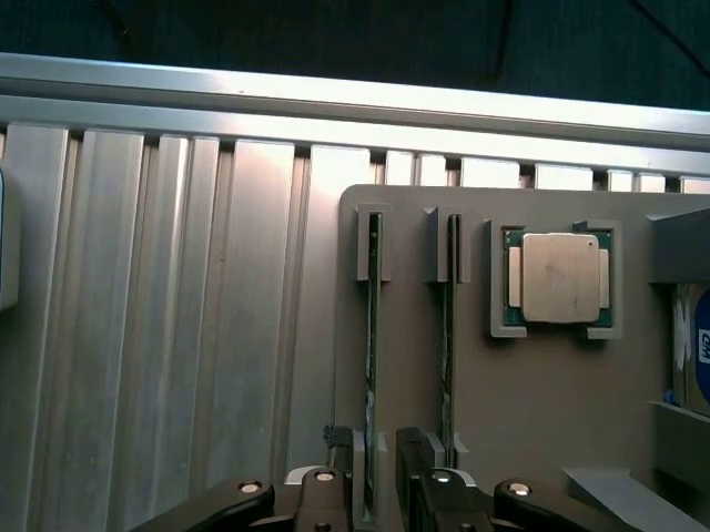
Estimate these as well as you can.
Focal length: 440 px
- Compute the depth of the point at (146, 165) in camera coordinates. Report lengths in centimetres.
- 23.0 cm from the camera.
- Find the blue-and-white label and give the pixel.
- (697, 356)
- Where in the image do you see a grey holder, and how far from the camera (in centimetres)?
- (534, 400), 21.8 cm
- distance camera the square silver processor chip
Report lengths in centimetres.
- Roughly 20.7 cm from the viewpoint.
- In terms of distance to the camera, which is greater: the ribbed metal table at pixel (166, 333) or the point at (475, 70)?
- The point at (475, 70) is more distant.
